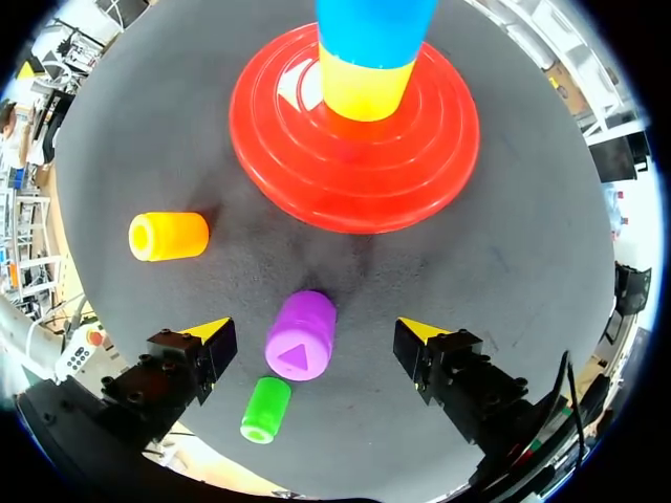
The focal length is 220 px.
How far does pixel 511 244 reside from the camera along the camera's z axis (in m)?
0.124

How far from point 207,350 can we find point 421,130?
152 millimetres

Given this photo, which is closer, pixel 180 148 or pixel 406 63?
pixel 406 63

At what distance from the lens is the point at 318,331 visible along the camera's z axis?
0.311ft

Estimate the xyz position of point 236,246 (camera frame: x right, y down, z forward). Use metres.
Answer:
(-0.058, 0.001, 0.140)

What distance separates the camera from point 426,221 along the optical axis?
12.9cm

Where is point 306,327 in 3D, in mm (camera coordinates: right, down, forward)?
(-7, 36, 93)

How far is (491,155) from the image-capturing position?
12.1 cm

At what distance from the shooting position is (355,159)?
10.9 cm

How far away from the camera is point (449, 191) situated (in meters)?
0.107

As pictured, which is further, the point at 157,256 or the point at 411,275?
the point at 411,275

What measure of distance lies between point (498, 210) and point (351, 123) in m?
0.121

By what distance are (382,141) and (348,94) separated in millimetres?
32

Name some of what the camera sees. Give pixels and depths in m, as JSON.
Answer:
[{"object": "purple cylinder", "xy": [302, 335], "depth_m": 0.088}]

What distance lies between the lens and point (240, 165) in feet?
0.446

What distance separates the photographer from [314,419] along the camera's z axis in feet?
0.478

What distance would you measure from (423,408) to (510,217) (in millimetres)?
171

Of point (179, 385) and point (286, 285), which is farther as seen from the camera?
point (286, 285)
